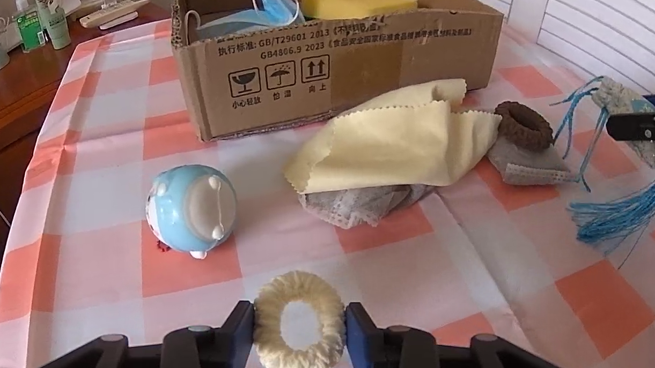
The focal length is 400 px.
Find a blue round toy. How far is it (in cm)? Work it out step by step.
Pixel: (190, 201)
Endpoints: (149, 194), (234, 223)
Apparent size = sqrt((234 - 149)^2 + (223 - 194)^2) = 90 px
Actual size ≈ 4.5 cm
Depth = focal length * actual size / apparent size = 400 * 4.5 / 90 = 20.0 cm
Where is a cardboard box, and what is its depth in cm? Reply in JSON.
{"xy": [279, 77], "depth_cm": 25.0}
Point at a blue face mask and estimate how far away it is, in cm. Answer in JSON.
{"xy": [279, 2], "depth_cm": 33.1}
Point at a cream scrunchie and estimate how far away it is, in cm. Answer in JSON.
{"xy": [292, 365], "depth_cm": 13.3}
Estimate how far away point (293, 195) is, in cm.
24.1
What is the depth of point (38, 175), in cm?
25.8
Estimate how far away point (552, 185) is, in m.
0.24
